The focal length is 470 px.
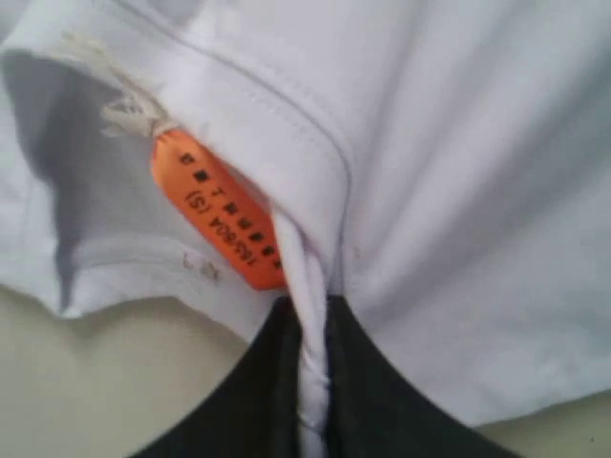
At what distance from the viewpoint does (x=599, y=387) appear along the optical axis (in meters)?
0.15

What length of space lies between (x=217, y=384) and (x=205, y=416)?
0.370 feet

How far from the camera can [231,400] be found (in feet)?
0.24

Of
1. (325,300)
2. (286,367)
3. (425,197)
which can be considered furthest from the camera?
(425,197)

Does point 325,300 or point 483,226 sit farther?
point 483,226

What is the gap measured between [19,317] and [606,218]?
0.21 metres

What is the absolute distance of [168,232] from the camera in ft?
0.54

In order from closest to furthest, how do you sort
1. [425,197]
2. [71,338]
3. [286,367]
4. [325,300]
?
[286,367] → [325,300] → [425,197] → [71,338]

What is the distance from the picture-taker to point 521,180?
0.458ft

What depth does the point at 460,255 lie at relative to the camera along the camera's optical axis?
14.9 centimetres

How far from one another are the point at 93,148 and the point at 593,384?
177 millimetres

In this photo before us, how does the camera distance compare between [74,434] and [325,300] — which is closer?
[325,300]

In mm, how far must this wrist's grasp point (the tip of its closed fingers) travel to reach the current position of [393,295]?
40

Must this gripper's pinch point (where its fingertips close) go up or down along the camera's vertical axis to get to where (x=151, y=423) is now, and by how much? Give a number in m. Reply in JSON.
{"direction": "down", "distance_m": 0.053}

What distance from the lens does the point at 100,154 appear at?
0.16m

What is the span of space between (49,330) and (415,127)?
0.16 metres

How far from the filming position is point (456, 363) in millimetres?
157

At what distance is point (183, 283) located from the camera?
16.5cm

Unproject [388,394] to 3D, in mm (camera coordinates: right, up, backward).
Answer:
(13, -29, -74)

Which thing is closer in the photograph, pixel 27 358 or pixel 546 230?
pixel 546 230

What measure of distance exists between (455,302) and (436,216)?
0.113 ft

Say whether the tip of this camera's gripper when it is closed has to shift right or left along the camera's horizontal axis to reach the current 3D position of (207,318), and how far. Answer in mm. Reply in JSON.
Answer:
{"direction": "left", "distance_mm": 36}

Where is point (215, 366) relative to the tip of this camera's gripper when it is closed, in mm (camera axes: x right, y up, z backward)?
(-34, -27, -54)

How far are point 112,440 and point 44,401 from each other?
0.03 m

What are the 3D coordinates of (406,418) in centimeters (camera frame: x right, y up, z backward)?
(1.4, -3.0, -6.7)

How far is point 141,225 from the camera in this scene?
0.17m

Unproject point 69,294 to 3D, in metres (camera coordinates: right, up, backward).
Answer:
(-0.084, -0.031, -0.171)
